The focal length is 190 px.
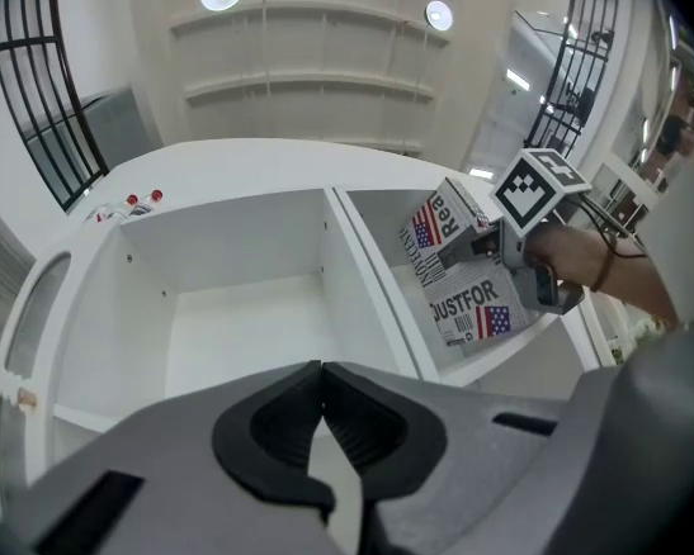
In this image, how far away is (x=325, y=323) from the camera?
429 mm

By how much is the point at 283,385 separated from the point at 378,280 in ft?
0.510

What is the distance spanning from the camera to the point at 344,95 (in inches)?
122.52

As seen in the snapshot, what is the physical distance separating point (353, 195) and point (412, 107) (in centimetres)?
537.0

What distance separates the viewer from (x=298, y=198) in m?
0.311

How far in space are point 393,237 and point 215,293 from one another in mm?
466

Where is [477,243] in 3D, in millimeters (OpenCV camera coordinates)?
(176, -43, 235)

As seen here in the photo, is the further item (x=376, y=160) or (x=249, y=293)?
(x=376, y=160)

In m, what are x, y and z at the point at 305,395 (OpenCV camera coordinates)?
(-0.020, 0.060, 0.088)

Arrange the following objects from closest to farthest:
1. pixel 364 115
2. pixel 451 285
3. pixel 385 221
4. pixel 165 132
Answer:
pixel 451 285
pixel 385 221
pixel 165 132
pixel 364 115

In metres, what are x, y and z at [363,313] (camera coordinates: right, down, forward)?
(0.020, 0.042, 0.225)

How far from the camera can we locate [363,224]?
25.7cm

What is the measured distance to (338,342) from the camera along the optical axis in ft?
1.316

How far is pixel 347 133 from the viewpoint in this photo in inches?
151.52

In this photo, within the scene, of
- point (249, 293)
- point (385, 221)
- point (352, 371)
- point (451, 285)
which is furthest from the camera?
point (249, 293)

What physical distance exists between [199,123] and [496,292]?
4957 millimetres

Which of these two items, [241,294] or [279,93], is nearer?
[241,294]

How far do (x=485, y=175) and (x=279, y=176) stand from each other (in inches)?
248.01

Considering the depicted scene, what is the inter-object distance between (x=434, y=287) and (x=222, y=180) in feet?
3.304

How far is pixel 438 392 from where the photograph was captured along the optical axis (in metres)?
0.072

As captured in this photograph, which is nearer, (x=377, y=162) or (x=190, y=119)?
(x=377, y=162)

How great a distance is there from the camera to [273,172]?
0.850 meters

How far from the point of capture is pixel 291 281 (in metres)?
0.474
